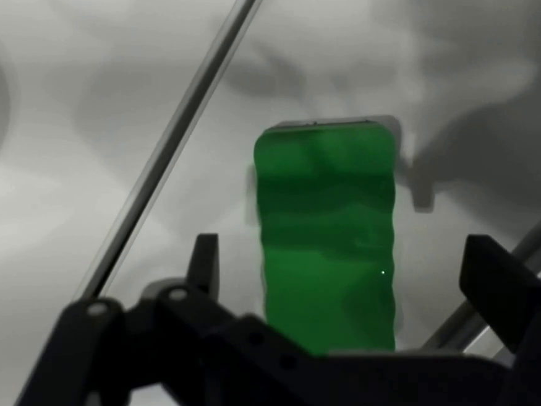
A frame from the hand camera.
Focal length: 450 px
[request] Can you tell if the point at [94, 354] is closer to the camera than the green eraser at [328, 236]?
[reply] yep
